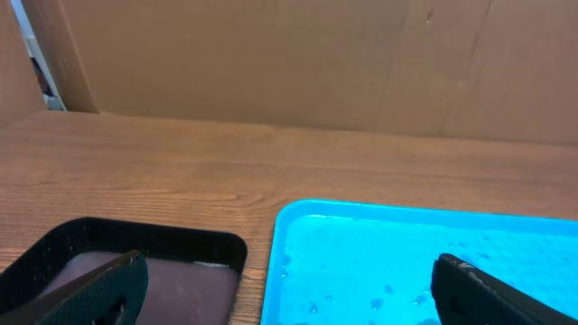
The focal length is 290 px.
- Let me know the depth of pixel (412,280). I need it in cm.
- roughly 29 cm
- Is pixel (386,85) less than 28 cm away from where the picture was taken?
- nope
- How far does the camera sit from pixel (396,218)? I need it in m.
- roughly 0.37 m
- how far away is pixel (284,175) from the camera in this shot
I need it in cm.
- roughly 45 cm
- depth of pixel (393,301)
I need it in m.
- roughly 0.27 m
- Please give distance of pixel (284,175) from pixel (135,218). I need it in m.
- roughly 0.21 m
